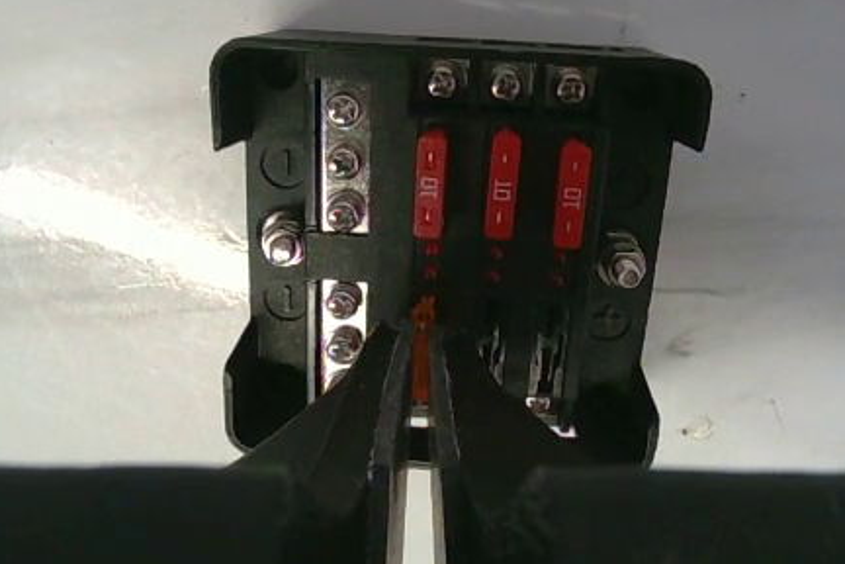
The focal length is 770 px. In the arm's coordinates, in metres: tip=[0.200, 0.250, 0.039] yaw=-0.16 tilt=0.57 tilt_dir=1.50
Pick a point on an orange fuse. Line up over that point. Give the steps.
Orange fuse: at (425, 322)
Where the gripper would land: (418, 281)
Offset right in the image: about 0.004 m
Offset up in the image: about 0.005 m (measured in the arm's xy plane; from this camera angle, the point appears below the landing spot)
Image right, in the arm's axes = (cos(yaw), sin(yaw)) = (cos(-0.16), sin(-0.16)) = (0.987, -0.159)
Image up, in the arm's axes = (-sin(yaw), cos(yaw)) = (0.159, 0.987)
Move = offset right * image right + offset up * image up = 0.004 * (0.987, -0.159) + 0.005 * (0.159, 0.987) = (0.005, 0.004) m
New position = tip + move = (0.200, 0.250) + (0.005, 0.004) = (0.205, 0.254) m
Length of the move = sqrt(0.005^2 + 0.004^2) = 0.006 m
Lined up before moving (within 0.02 m)? 0.006 < 0.02, so yes
